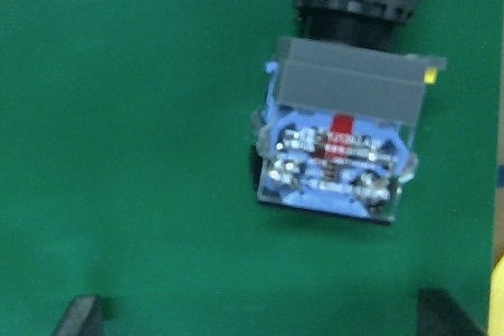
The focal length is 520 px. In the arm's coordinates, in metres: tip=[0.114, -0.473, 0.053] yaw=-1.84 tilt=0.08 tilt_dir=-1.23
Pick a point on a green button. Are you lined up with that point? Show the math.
Green button: pixel (350, 130)
Going straight down, the gripper lands at: (256, 304)
Gap right in the picture ≈ 0.018 m
Gap up in the picture ≈ 0.056 m
Picture right, in the arm's axes = (cos(yaw), sin(yaw)) = (cos(-1.84), sin(-1.84)) = (-0.266, -0.964)
Picture up, in the arm's axes = (-sin(yaw), cos(yaw)) = (0.964, -0.266)
Move = gap right * picture right + gap up * picture up = 0.018 * (-0.266, -0.964) + 0.056 * (0.964, -0.266) = (0.049, -0.032) m
New position = tip + move = (0.114, -0.473) + (0.049, -0.032) = (0.163, -0.505) m
Distance to move = sqrt(0.049^2 + (-0.032)^2) = 0.059 m
Lined up (within 0.02 m)? 0.059 >= 0.02, so no
